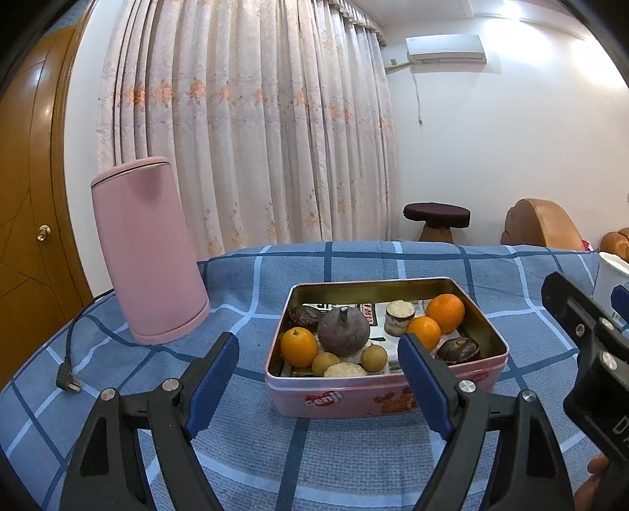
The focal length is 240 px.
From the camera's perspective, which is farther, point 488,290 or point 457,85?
point 457,85

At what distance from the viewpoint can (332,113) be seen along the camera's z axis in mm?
1415

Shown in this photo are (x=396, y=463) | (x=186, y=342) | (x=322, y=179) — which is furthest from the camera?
(x=322, y=179)

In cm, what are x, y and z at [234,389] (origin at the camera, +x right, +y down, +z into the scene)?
(-7.7, 11.0, 19.6)

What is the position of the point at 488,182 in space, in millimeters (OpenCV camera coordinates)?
(1687, -870, 1820)

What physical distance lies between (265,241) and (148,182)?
3.365 feet

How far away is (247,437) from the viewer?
14.9cm

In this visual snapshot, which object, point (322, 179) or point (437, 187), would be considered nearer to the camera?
point (322, 179)

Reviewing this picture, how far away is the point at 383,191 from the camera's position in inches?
84.02

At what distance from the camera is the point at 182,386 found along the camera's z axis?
65 mm

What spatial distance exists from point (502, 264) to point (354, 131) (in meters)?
1.739

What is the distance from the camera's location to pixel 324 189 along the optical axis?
143.7 cm

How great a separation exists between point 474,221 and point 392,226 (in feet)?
2.966

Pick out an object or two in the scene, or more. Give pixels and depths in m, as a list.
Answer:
- round cracker (343,369): 0.176 m
- blue checked cloth (354,463): 0.127 m
- tall pink kettle (148,252): 0.232 m
- small jar (401,317): 0.238 m
- open pink tin (354,393): 0.153 m
- dark purple round fruit (343,331): 0.213 m

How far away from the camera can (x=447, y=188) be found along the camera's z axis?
210.7 centimetres

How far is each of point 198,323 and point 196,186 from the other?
2.557 ft

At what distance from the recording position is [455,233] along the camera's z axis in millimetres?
2226

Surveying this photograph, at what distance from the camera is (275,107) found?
1.058 meters
